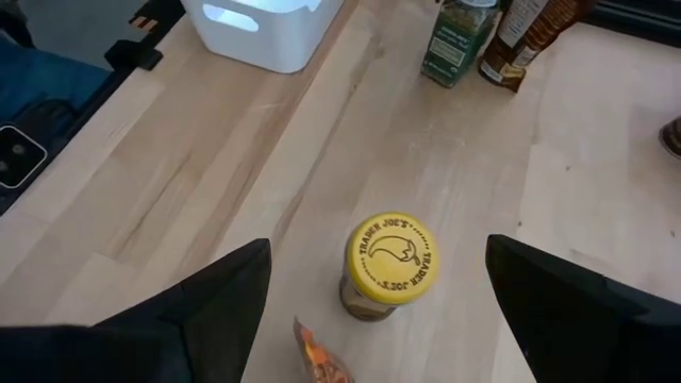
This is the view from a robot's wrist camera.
To be horizontally centred in the wrist-camera photo, does the green-lidded jar @ <464, 25> need to move right or left?
Answer:
left
To come in line with the gripper, should the brown packet @ <535, 20> be moved right or left in this photo?
Answer:
left
Approaching the brown packet @ <535, 20>: gripper up or down in frame?
Answer:
up
